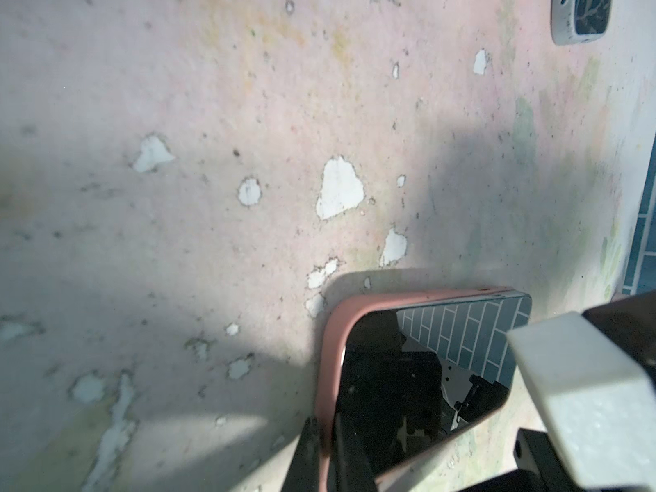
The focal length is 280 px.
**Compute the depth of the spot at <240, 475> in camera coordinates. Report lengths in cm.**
Approx. 8 cm

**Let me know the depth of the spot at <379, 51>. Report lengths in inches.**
Approx. 4 in

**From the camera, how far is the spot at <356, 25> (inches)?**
Approx. 4 in

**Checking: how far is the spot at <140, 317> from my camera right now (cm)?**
Approx. 6 cm

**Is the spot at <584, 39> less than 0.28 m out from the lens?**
Yes

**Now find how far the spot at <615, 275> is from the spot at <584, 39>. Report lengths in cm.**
Approx. 39 cm

